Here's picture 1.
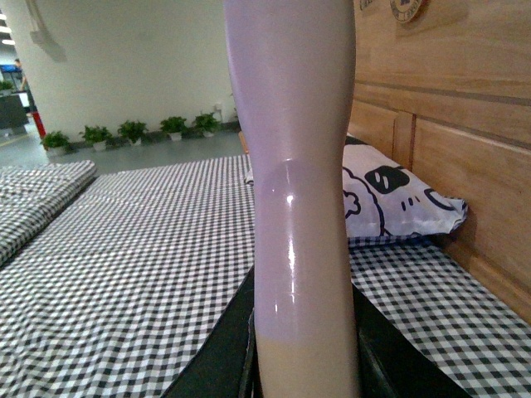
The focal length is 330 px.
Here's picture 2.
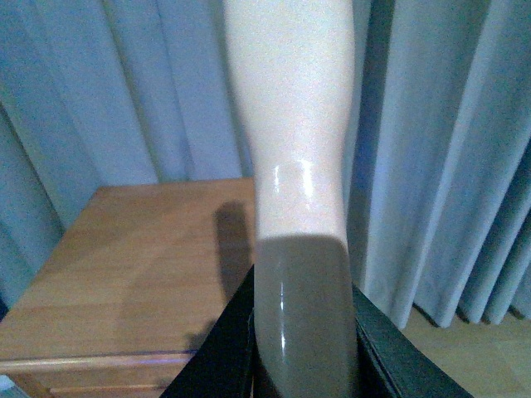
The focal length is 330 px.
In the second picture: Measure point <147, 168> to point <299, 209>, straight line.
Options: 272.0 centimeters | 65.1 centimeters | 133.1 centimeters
65.1 centimeters
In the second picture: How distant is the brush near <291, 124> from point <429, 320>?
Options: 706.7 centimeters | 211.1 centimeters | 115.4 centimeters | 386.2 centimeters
115.4 centimeters
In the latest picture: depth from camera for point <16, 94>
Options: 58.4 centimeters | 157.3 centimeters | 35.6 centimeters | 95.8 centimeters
58.4 centimeters
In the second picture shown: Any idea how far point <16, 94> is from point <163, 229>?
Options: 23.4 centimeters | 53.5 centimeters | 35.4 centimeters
35.4 centimeters
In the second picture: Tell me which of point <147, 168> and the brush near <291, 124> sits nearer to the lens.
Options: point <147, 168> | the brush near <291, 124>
the brush near <291, 124>
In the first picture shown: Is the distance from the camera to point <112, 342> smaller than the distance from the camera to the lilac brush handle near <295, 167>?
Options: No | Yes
No
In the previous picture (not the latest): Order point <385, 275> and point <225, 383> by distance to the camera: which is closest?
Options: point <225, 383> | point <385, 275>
point <225, 383>
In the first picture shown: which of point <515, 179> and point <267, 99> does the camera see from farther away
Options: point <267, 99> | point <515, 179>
point <515, 179>
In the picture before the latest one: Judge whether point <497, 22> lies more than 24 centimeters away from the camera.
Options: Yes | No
Yes
